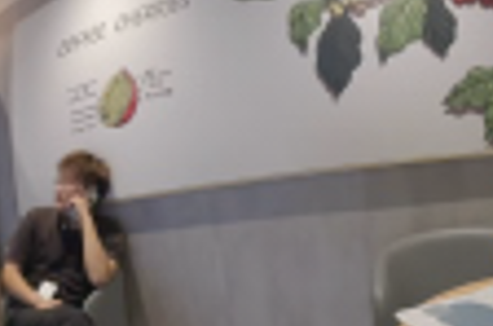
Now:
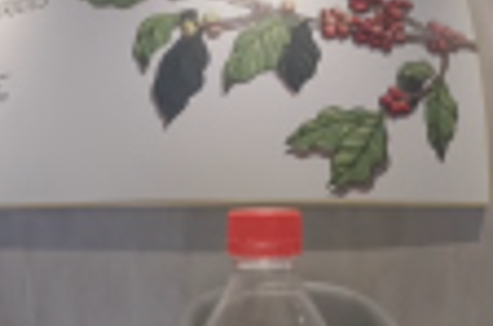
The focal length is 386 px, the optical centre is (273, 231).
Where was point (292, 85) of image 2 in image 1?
[439, 51]
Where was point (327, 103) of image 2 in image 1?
[472, 64]
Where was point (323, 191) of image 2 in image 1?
[481, 144]
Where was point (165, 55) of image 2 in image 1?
[320, 36]
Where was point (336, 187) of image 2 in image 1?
[491, 139]
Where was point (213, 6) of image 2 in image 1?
out of view
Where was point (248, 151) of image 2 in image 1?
[412, 114]
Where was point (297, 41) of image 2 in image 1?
[433, 10]
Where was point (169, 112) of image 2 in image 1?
[336, 86]
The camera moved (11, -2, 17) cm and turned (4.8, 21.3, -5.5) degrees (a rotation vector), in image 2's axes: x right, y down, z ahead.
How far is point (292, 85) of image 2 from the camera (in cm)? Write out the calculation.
In image 1: (439, 51)
Lens distortion: too large to triangulate
Estimated depth ≈ 128.3 cm
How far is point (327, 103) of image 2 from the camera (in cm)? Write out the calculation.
In image 1: (472, 64)
Lens distortion: too large to triangulate
Estimated depth ≈ 130.6 cm
